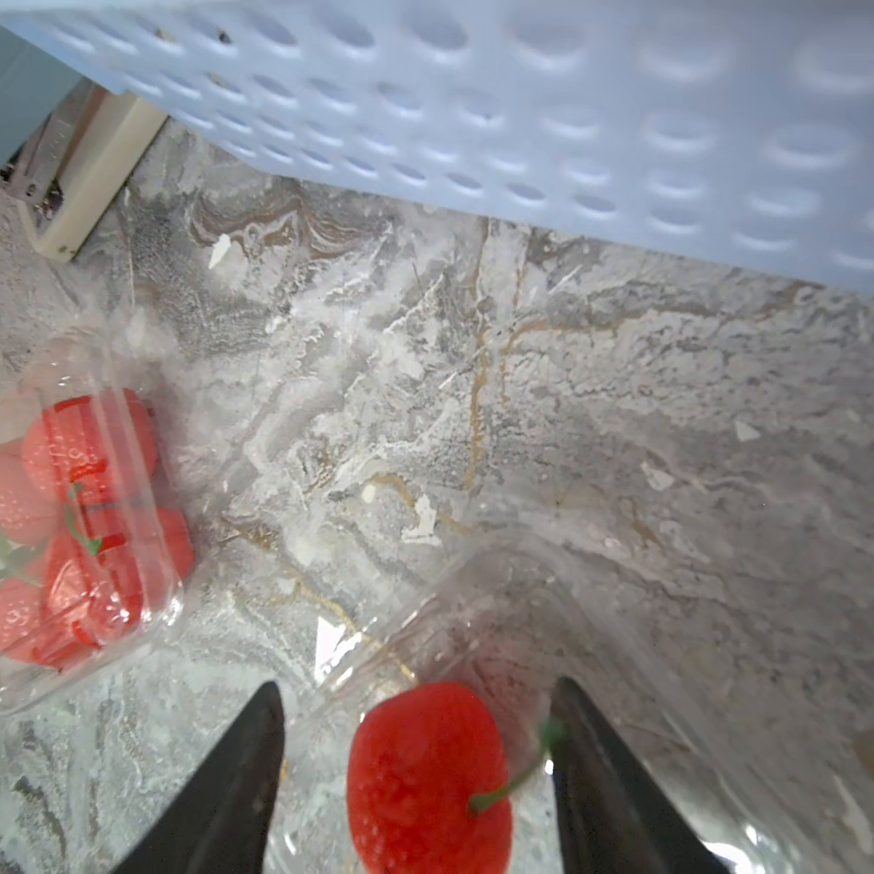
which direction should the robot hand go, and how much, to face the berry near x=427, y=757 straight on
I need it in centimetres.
Right: 0.1 centimetres; down: 1.7 centimetres
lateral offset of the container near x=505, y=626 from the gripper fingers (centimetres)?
Right: 2.1 centimetres
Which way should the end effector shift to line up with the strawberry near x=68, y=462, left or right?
Left
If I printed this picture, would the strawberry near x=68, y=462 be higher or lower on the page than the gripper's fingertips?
Higher
